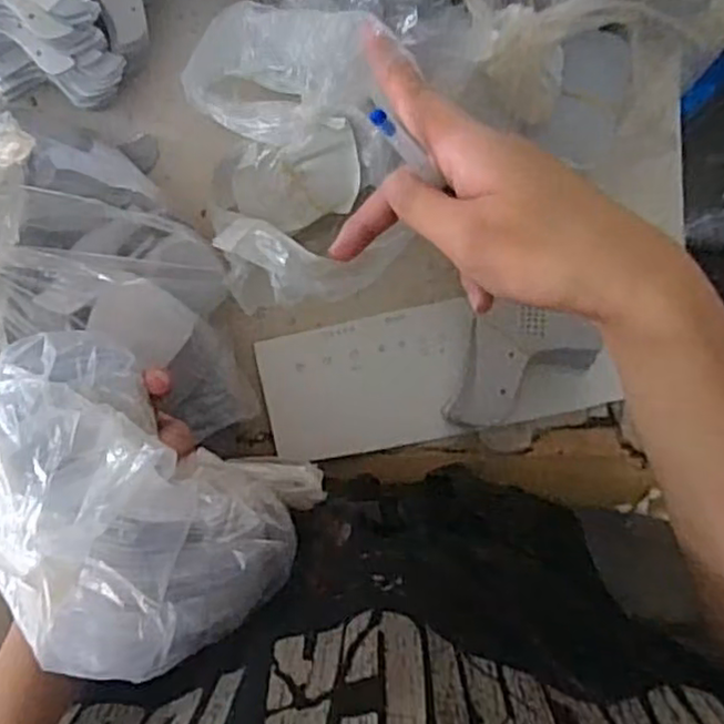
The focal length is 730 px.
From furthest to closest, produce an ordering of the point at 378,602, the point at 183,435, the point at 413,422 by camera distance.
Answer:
the point at 413,422, the point at 183,435, the point at 378,602

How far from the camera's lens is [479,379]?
21.31 inches

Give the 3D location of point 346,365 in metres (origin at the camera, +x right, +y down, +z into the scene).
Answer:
(-0.015, 0.000, 0.578)

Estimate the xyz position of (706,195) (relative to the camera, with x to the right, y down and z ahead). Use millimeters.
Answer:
(508, -261, 1187)

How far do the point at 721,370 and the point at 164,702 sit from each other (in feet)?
0.88

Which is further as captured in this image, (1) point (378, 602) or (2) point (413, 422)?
(2) point (413, 422)

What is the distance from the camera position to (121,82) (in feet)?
1.72

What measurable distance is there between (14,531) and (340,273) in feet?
0.70

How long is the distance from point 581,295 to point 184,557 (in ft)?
0.66

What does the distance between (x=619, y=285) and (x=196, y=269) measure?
283 mm

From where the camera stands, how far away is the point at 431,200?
0.33m

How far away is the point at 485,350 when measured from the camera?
1.779 ft

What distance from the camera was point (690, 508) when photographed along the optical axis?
1.155 ft

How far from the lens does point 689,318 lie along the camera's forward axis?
0.31 metres

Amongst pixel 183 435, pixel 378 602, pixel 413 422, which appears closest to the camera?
pixel 378 602

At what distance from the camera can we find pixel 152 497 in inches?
11.69

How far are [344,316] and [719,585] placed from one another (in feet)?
0.99

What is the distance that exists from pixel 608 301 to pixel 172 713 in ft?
0.81

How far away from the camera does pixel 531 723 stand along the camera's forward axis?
0.29m

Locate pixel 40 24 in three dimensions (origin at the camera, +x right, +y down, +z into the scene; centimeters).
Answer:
(-21.2, -22.4, 43.0)

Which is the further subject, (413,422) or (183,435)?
(413,422)

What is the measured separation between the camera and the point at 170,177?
56.2cm
